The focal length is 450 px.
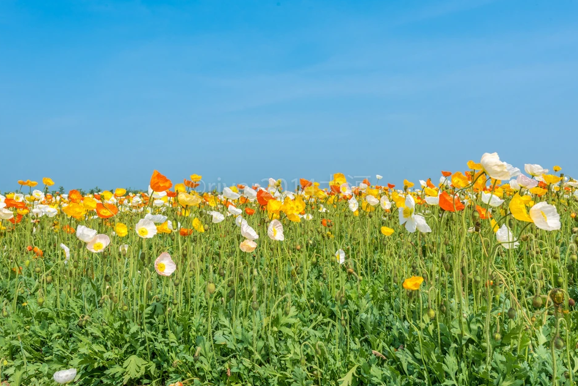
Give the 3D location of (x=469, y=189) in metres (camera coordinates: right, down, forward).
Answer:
(1.86, -0.04, 4.68)

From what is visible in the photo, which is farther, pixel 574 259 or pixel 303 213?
pixel 303 213

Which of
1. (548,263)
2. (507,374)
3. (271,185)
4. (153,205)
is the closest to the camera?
(507,374)

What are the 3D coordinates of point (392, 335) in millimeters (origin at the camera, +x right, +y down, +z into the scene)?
(658, 903, 2878)

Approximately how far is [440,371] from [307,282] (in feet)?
5.26

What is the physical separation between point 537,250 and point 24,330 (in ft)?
13.7

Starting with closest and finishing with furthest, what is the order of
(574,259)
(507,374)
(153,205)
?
(507,374) < (574,259) < (153,205)

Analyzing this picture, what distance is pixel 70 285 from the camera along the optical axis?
13.2 ft

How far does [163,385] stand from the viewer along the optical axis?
9.47 feet

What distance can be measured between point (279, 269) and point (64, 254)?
238 centimetres

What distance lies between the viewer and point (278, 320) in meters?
3.03

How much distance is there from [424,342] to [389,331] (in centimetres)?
40

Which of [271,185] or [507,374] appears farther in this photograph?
[271,185]

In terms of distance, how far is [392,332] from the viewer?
2.84m

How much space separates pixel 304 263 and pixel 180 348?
125 cm

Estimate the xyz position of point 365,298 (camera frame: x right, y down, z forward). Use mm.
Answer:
(544, 754, 3227)

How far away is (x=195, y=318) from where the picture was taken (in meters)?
2.96

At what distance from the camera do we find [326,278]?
13.1ft

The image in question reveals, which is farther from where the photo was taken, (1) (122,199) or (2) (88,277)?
(1) (122,199)

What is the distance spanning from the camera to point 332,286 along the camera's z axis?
3.55 meters

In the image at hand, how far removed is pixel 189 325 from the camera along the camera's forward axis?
300 centimetres

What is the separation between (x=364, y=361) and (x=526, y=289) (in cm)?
112

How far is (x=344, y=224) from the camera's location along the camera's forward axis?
530 centimetres
